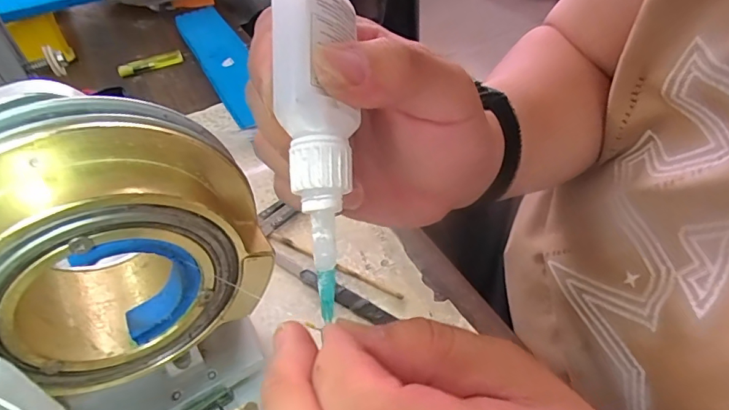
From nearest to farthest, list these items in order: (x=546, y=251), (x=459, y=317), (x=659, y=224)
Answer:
1. (x=659, y=224)
2. (x=459, y=317)
3. (x=546, y=251)

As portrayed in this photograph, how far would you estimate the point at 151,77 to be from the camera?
532 millimetres

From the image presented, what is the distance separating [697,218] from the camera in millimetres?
255

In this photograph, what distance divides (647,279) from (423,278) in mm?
137

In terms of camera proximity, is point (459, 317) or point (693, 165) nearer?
point (693, 165)

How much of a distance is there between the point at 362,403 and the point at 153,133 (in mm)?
108

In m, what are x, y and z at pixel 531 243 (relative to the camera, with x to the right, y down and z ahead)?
(0.141, 0.032, 0.398)

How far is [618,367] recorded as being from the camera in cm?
28.5

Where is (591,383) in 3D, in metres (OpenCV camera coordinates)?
(0.150, 0.118, 0.319)

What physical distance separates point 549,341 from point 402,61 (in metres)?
0.285

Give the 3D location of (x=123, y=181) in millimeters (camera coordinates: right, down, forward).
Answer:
(-78, -8, 145)

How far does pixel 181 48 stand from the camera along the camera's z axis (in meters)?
0.566

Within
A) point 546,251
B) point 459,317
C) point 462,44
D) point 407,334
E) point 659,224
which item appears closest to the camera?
point 407,334

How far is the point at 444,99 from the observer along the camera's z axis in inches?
6.72

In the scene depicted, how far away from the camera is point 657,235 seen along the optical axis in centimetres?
27.7

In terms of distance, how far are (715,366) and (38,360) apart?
29.4cm

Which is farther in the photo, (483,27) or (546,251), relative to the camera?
(483,27)

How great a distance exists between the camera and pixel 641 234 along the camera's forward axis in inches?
11.27

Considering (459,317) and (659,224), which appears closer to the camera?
(659,224)

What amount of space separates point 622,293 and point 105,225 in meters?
0.286

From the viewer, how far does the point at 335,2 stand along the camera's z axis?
161 mm

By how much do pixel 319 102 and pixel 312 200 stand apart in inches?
1.29

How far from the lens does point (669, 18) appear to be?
9.60 inches
